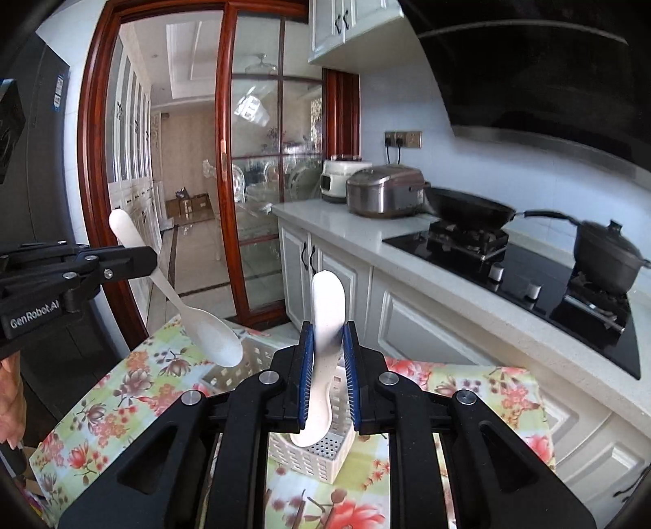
- spatial distance the surface at column 372, row 479 to the surface at column 489, row 91: 3 feet.
- the surface at column 489, row 91/the surface at column 193, row 240 closer to camera: The surface at column 489, row 91.
- range to the surface at column 213, row 182: 7 feet.
- camera depth of the surface at column 205, row 125: 15 feet.
- the surface at column 372, row 479 or the surface at column 176, row 248 farther away: The surface at column 176, row 248.
- estimated 3D distance, the surface at column 205, row 125 to the surface at column 213, row 182: 12 feet.
